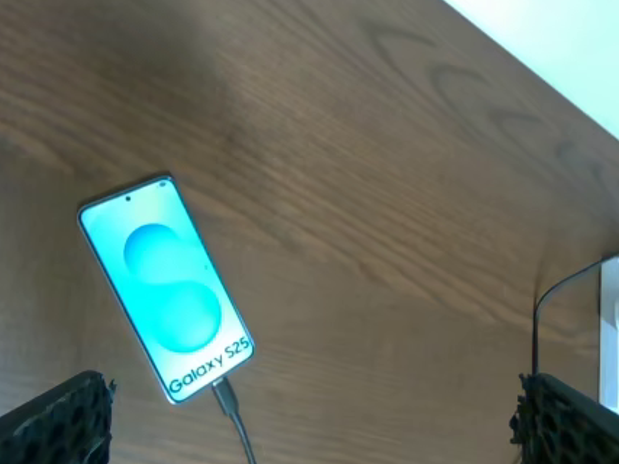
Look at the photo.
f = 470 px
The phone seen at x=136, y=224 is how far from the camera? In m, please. 0.318
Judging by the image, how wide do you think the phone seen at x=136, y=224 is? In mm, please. 67
